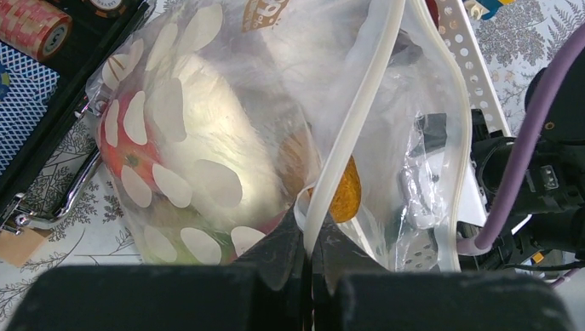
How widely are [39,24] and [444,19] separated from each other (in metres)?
0.348

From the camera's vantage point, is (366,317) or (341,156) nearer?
(366,317)

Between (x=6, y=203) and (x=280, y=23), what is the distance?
22.9cm

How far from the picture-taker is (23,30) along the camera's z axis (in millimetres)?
251

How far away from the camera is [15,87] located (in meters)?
0.262

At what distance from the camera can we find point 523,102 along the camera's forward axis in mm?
497

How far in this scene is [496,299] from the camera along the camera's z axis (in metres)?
0.031

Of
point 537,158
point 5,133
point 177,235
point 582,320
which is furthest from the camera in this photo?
point 582,320

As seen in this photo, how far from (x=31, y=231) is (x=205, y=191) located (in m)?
0.184

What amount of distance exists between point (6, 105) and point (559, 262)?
684mm

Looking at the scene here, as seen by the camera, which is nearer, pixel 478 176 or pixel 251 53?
pixel 251 53

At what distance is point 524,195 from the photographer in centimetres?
25.1

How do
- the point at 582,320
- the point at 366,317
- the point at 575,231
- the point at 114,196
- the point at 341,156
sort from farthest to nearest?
the point at 582,320, the point at 575,231, the point at 114,196, the point at 341,156, the point at 366,317

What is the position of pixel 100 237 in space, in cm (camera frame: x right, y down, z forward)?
(-15.6, 5.9, 30.6)

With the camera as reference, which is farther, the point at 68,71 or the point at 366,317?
the point at 68,71

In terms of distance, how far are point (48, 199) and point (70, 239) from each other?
35 millimetres

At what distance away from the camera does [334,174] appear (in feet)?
0.331

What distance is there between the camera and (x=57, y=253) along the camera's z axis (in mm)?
296

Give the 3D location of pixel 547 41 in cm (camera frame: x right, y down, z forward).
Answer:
(38.2, -18.7, 51.9)

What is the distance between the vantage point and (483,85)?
1.209 ft

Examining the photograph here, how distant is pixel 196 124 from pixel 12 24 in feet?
0.621

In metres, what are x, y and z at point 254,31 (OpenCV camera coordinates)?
(-0.015, -0.055, 0.150)

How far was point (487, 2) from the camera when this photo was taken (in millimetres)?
423
